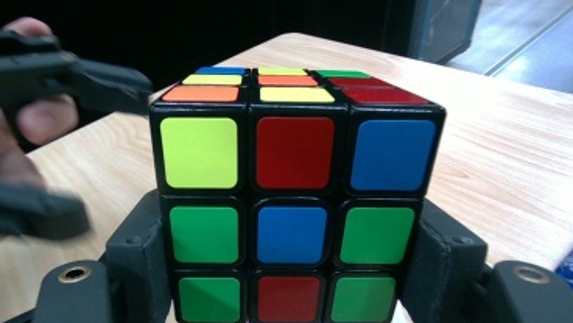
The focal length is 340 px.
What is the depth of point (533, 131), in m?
0.32
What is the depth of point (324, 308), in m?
0.09
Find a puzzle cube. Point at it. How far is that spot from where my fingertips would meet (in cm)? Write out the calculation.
Where the fingertips would meet: at (278, 206), depth ≈ 11.2 cm
Puzzle cube: at (288, 219), depth ≈ 7.5 cm
Forward = object depth - fingertip depth = 7.5 - 11.2 = -3.7 cm
Right of the fingertips ≈ -0.1 cm
Down from the fingertips ≈ 0.1 cm
Straight-line distance = √(forward² + right² + down²) = √((-3.7)² + (-0.1)² + 0.1²) = 3.7 cm
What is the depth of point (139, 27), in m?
0.92
